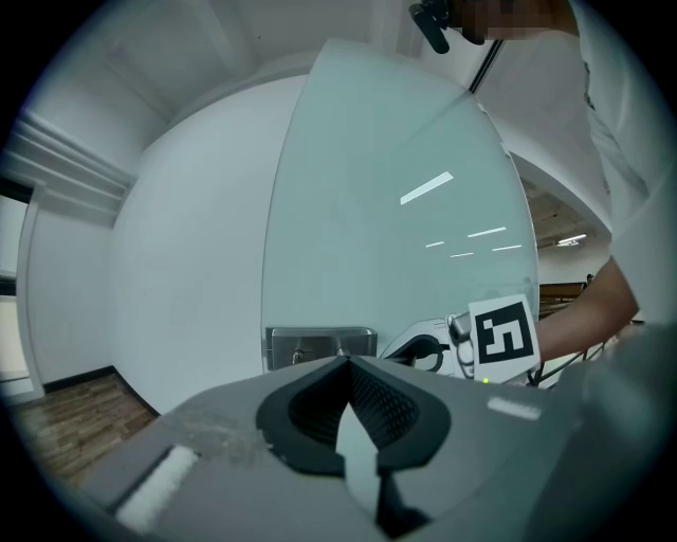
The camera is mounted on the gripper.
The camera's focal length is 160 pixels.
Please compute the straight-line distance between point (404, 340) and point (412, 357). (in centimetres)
3.2 centimetres

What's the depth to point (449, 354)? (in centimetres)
16.2 centimetres

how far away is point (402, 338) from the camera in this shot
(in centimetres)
21.7 centimetres

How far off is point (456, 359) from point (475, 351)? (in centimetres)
2.5 centimetres

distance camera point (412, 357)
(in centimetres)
21.1 centimetres

